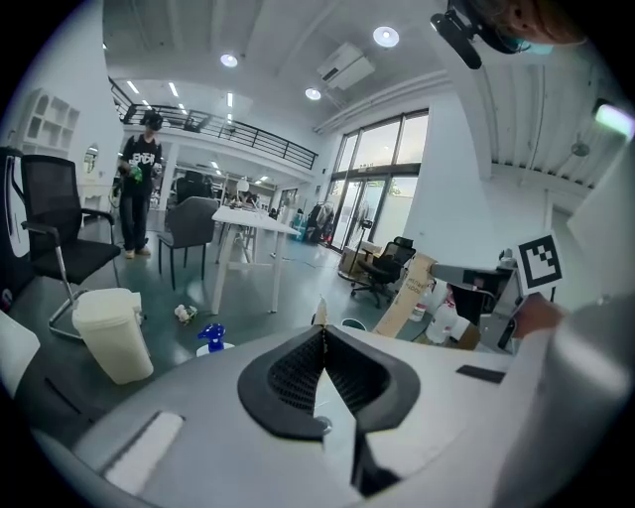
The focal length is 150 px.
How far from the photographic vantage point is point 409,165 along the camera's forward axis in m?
2.773

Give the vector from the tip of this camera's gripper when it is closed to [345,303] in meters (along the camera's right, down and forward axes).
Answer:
(0.313, 0.565, 1.632)

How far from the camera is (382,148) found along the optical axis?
344.9 cm

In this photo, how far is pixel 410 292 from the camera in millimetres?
234

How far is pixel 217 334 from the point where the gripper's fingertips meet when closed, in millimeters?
231

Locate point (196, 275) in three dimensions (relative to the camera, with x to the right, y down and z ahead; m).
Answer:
(-1.275, 0.243, 1.300)

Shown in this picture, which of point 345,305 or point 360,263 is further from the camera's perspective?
point 360,263

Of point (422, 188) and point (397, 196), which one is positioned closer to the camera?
point (422, 188)

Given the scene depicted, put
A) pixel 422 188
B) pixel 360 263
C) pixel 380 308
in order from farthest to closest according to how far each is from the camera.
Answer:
pixel 422 188
pixel 360 263
pixel 380 308

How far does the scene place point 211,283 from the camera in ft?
4.206

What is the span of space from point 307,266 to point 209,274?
5.198ft

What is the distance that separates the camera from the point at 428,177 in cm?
225.3

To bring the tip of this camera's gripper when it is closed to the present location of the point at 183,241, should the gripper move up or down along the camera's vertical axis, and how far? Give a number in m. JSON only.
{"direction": "up", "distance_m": 0.134}

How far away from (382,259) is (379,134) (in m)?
3.906

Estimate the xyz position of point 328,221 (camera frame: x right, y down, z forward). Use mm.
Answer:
(300, -941, 4559)

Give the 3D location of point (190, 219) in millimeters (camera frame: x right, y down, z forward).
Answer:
(-949, -238, 887)

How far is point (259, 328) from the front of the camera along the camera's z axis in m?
0.978

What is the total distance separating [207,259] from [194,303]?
95.0cm

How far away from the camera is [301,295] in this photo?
164.5 cm

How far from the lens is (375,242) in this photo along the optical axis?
3479mm

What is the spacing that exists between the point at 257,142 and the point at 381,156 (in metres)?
4.237

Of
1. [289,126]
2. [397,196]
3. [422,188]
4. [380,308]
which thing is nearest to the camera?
[380,308]

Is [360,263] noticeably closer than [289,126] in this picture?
Yes

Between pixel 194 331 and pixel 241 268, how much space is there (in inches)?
20.81

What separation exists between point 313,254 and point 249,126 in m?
4.969

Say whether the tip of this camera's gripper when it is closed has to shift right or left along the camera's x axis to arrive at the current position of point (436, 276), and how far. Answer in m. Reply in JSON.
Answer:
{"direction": "right", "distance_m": 0.178}

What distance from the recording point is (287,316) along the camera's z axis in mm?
1224
